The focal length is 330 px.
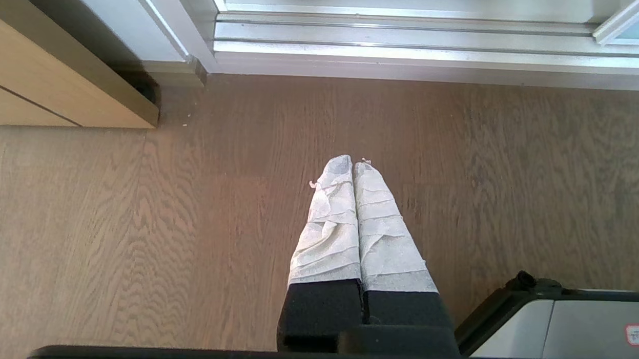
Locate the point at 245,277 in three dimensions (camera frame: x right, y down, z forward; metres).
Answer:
(-0.144, 0.192, 0.647)

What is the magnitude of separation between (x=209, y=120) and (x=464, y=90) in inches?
21.68

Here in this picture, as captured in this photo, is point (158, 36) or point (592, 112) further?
point (592, 112)

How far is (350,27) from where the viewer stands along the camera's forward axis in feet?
2.228

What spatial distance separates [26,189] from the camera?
2.259ft

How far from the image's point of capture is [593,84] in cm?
70.2

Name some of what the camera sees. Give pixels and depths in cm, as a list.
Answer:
- track (399,40): 67.1 cm
- wooden floor (143,225): 67.1 cm

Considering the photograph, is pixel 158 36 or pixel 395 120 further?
pixel 395 120

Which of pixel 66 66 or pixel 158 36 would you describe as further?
pixel 158 36

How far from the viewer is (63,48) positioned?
0.447m

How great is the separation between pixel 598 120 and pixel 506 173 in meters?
0.233

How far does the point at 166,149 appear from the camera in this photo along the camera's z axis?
0.702 metres

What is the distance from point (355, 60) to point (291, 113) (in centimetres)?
17.0

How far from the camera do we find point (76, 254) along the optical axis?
661 millimetres

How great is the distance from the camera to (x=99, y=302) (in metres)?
0.641

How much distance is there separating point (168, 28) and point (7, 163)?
47.4 cm

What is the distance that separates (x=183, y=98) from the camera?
72.4cm

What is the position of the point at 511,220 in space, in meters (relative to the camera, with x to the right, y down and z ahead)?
(0.384, 0.082, 0.665)
